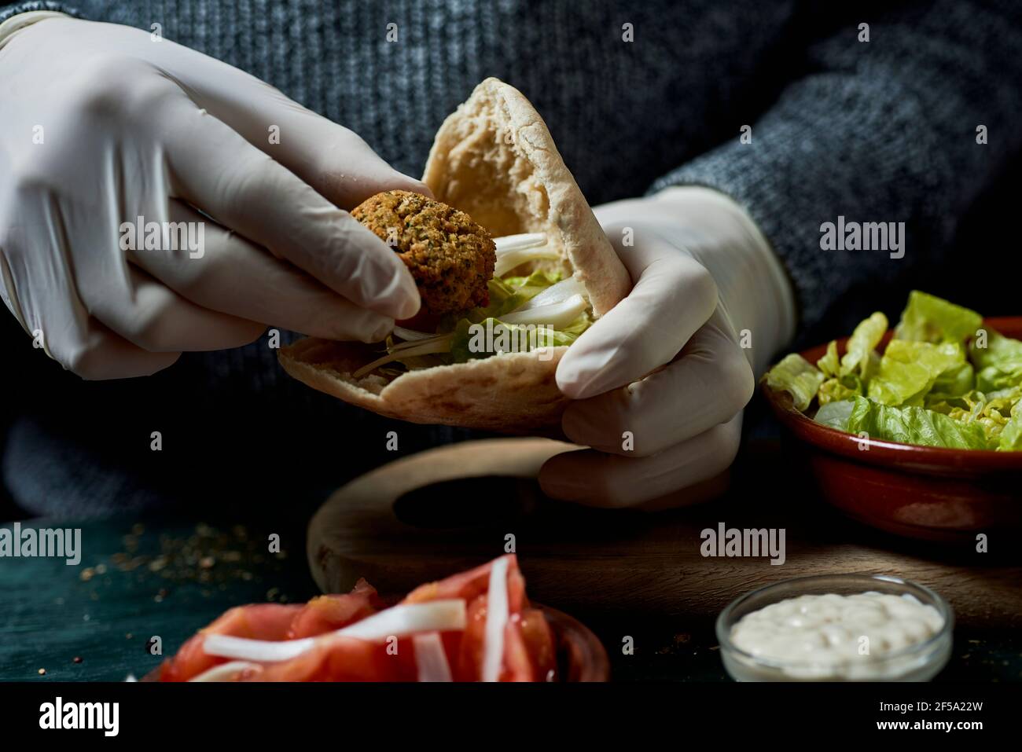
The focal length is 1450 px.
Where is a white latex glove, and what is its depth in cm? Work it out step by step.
Location: (671, 353)
Edges: (616, 506), (726, 196)
Size in pixels = sqrt((726 - 616)^2 + (506 - 196)^2) = 329 px
Physical size ≈ 10.3 cm
Depth = focal length * physical size / size in pixels = 1450 * 10.3 / 329 = 45.4 cm
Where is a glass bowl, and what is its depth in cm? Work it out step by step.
Location: (845, 670)
Edges: (716, 636), (950, 636)
Size in pixels = 950 - 716 = 234 px
Physical size ≈ 5.8 cm
Depth = focal length * physical size / size in pixels = 1450 * 5.8 / 234 = 35.9 cm
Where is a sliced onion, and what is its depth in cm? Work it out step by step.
Location: (358, 629)
Edges: (207, 654), (464, 611)
Size in pixels = sqrt((464 - 207)^2 + (654 - 611)^2) = 261 px
Physical size ≈ 6.5 cm
Depth = focal length * physical size / size in pixels = 1450 * 6.5 / 261 = 36.1 cm
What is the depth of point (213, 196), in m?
0.410
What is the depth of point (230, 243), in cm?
41.0
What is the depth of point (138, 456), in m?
0.603
